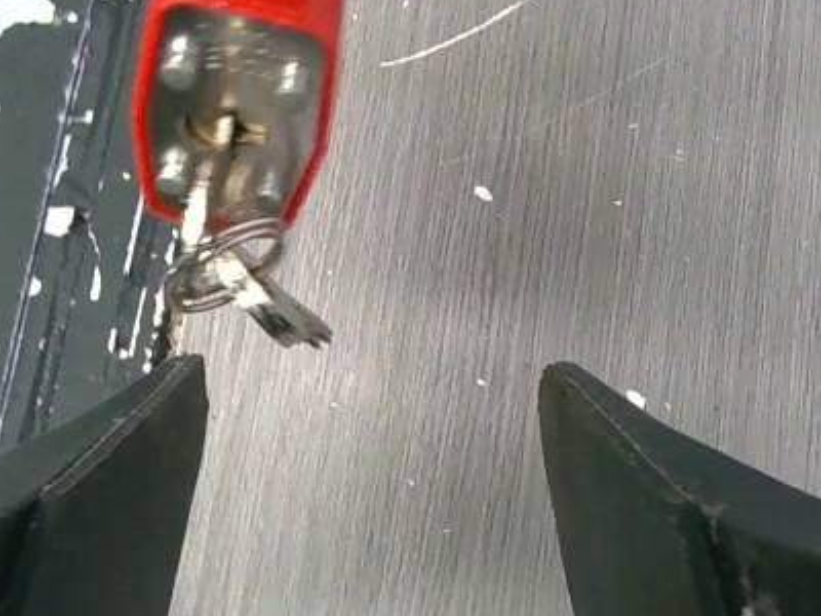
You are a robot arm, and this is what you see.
Operator: How far apart sideways are the gripper tips and the key seen at (241, 261), and in what direction? Give it in m. Number only. Use signs: + is right.
Robot: -0.013
